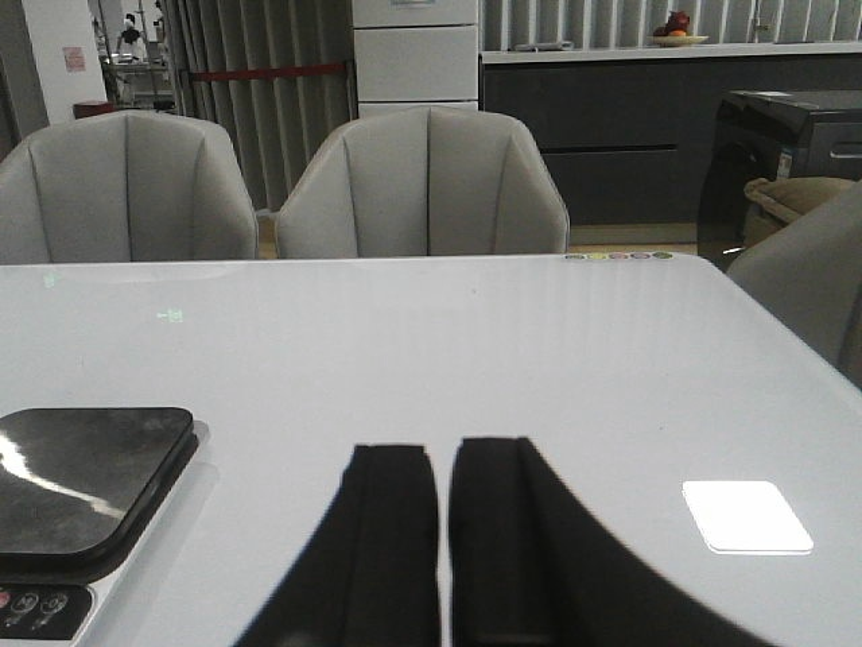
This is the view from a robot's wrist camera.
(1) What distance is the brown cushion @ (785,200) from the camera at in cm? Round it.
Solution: 154 cm
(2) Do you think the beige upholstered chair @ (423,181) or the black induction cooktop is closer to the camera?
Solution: the black induction cooktop
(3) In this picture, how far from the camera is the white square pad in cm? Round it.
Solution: 40 cm
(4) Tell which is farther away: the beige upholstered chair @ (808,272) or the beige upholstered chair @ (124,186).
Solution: the beige upholstered chair @ (124,186)
